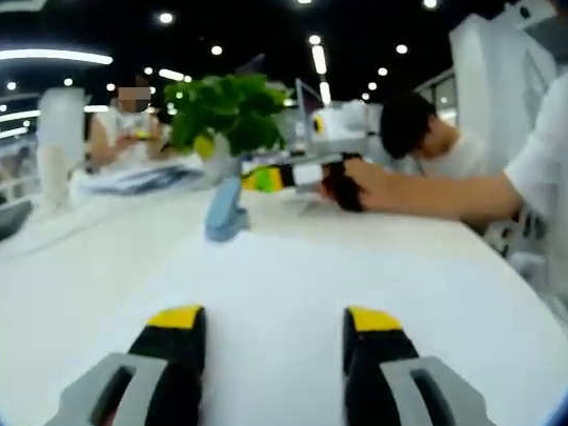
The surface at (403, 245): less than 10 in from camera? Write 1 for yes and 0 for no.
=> 1
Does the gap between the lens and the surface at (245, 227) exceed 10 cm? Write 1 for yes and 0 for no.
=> 1
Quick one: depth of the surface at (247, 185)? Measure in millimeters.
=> 267 mm
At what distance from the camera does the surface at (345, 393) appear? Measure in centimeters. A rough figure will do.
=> 7 cm
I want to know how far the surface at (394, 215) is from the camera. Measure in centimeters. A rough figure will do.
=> 30 cm
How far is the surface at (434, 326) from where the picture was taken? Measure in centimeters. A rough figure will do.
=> 10 cm
